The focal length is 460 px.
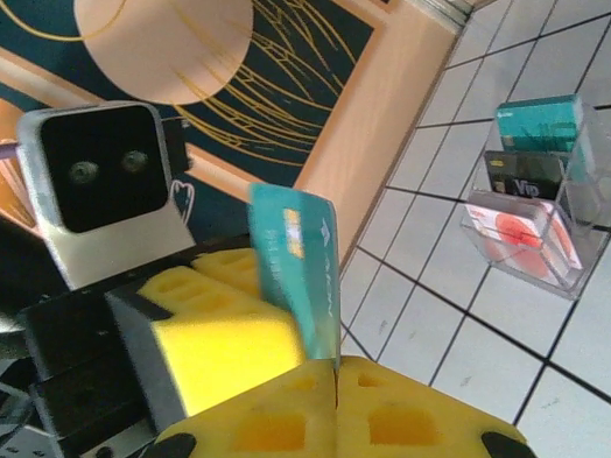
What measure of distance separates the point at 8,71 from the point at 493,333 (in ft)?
2.30

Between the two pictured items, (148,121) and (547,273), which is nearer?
(148,121)

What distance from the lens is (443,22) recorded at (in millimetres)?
759

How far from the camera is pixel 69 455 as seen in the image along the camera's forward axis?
154 millimetres

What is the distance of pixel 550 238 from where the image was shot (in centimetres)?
30.2

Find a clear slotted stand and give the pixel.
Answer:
[547,205]

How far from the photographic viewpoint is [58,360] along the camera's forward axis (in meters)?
0.15

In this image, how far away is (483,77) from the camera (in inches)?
22.20

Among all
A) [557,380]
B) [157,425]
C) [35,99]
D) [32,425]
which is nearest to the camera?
[157,425]

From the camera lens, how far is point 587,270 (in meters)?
0.31

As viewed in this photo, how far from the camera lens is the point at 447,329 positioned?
42.0 cm

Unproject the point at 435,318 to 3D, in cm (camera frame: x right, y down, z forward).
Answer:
(12.5, 8.6, 44.1)

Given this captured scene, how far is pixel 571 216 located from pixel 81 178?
291 millimetres

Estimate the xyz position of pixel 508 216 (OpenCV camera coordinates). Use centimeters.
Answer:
(14.7, -0.9, 32.5)

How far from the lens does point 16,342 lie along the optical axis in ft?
0.70

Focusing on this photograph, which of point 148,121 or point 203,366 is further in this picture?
point 148,121

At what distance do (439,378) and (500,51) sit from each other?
0.40 metres

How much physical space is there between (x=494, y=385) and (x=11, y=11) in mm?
747
